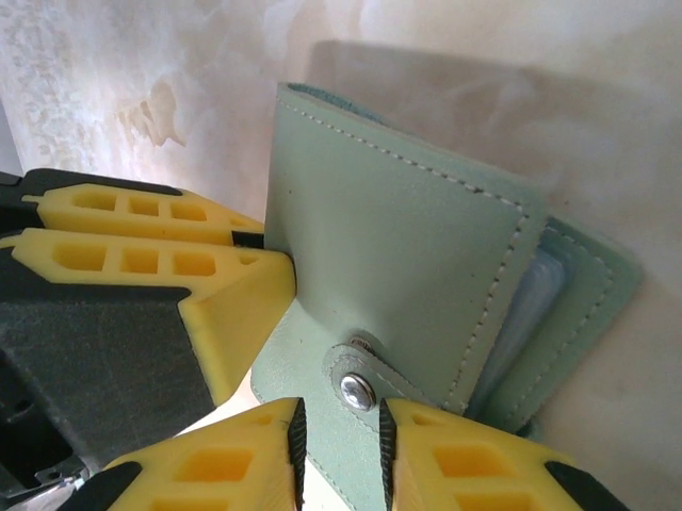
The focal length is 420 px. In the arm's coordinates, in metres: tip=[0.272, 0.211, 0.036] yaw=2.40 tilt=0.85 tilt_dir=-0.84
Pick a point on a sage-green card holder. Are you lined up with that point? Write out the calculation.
Sage-green card holder: at (410, 238)
Going straight down, the gripper lands at: (367, 403)
Offset right in the picture ≈ 0.008 m
Offset up in the picture ≈ 0.041 m
Picture right, in the arm's axes = (cos(yaw), sin(yaw)) = (cos(2.40), sin(2.40)) = (-0.737, 0.675)
Picture up, in the arm's axes = (-sin(yaw), cos(yaw)) = (-0.675, -0.737)
Move = offset right · picture right + offset up · picture up = 0.008 · (-0.737, 0.675) + 0.041 · (-0.675, -0.737) = (-0.034, -0.025) m
Goal = tip + move = (0.272, 0.211) + (-0.034, -0.025) = (0.238, 0.186) m
Length of the move = √((-0.034)² + (-0.025)²) = 0.042 m
Lined up (within 0.02 m)? 0.042 ≥ 0.02, so no
